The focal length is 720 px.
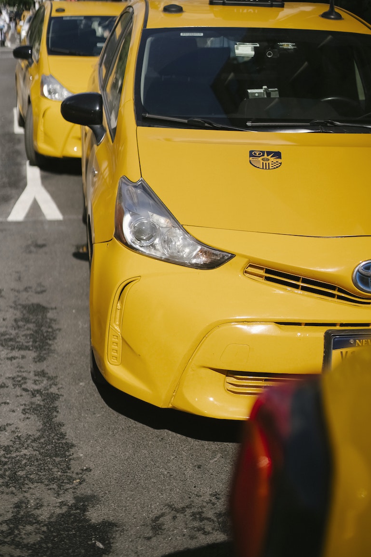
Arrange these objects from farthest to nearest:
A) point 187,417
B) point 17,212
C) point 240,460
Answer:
1. point 17,212
2. point 187,417
3. point 240,460

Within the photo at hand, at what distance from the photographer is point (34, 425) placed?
10.5 ft

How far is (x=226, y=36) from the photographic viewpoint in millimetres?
4047

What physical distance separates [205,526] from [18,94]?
805 cm

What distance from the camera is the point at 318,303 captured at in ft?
8.86

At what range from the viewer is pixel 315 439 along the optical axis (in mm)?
1262

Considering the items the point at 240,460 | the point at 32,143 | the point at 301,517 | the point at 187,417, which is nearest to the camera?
the point at 301,517

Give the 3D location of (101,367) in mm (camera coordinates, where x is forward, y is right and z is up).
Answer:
(3017, -349, -369)

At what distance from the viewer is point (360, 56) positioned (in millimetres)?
4195

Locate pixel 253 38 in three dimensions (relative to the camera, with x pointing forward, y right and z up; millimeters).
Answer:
(4078, 383, 1352)

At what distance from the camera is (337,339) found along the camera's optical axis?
2670 mm

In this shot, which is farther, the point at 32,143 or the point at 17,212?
the point at 32,143

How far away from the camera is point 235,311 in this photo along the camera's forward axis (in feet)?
8.72

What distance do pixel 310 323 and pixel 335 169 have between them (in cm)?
84

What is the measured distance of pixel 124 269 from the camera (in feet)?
9.34

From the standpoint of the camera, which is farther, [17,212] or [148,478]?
[17,212]

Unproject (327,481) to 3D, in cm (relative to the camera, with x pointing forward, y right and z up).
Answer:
(121, 24, -34)

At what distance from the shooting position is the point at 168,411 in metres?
3.31

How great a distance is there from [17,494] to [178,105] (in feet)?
6.77

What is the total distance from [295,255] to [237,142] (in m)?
0.87

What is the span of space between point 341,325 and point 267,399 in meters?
1.32

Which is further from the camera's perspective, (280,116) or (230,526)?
(280,116)

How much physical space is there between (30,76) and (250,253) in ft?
19.4
